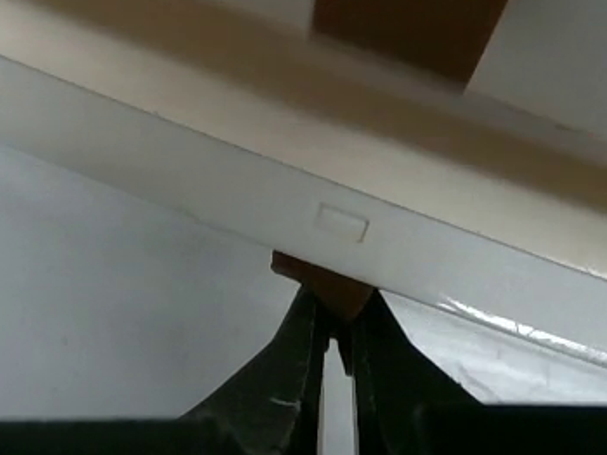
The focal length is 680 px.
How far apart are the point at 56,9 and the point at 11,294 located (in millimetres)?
107

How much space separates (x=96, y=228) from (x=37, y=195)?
1.04 inches

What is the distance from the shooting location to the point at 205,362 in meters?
0.258

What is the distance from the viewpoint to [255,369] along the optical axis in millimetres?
99

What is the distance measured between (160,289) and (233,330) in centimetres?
3.2

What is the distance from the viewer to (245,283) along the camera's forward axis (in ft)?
0.854

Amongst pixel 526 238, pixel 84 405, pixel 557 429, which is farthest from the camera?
pixel 84 405

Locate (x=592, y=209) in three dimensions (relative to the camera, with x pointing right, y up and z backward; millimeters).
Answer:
(102, 6, -236)

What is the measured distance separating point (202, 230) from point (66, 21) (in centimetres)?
9.1

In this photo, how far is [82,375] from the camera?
0.258 m

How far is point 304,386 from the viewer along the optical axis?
0.306 ft

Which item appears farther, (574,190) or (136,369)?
(136,369)

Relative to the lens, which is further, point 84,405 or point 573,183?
point 84,405

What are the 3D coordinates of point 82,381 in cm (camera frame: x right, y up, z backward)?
(-8.1, -5.6, -25.8)

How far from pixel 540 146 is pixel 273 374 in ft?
0.564

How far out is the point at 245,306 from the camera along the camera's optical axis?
259 millimetres

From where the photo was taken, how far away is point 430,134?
24.0 centimetres

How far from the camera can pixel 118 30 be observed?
9.84 inches

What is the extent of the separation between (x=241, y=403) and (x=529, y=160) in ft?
0.592

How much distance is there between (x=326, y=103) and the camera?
243mm

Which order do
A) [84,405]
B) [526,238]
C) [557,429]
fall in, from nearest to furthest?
[557,429] → [526,238] → [84,405]

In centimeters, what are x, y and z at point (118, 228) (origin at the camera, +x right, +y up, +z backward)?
(-7.0, 0.0, -26.4)
